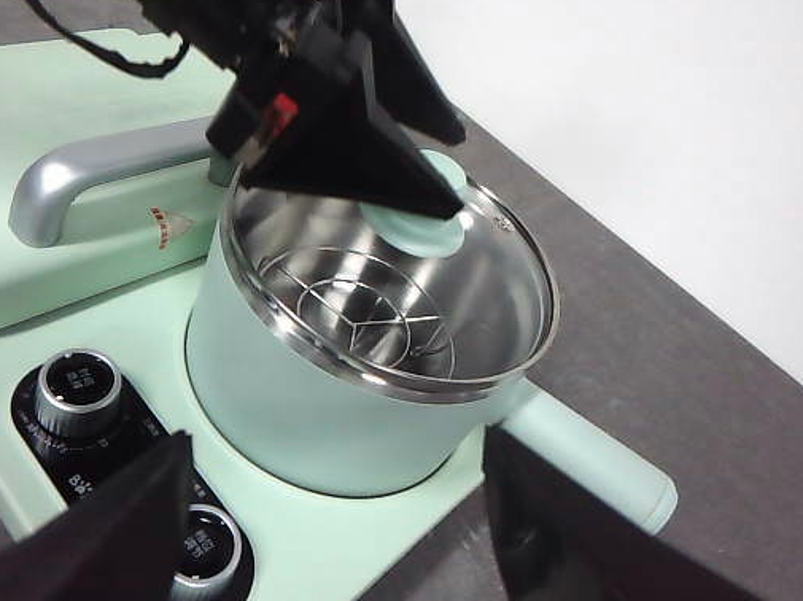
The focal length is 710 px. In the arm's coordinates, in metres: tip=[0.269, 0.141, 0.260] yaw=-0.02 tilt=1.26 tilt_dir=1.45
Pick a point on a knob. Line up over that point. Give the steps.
Knob: pixel (78, 387)
Where the gripper would land: below the image
Offset right in the image ≈ -0.063 m
Offset up in the image ≈ 0.124 m
Image right, in the arm's axes = (cos(yaw), sin(yaw)) = (cos(-0.02), sin(-0.02)) = (1.000, -0.020)
Image up, in the arm's axes = (-sin(yaw), cos(yaw)) = (0.020, 1.000)
Move = offset right × image right + offset up × image up = -0.063 × (1.000, -0.020) + 0.124 × (0.020, 1.000) = (-0.061, 0.125) m
Goal = tip + move = (0.269, 0.141) + (-0.061, 0.125) = (0.208, 0.266) m
Length of the move = √((-0.061)² + 0.125²) = 0.139 m
Already lined up (within 0.02 m)? 0.139 ≥ 0.02, so no
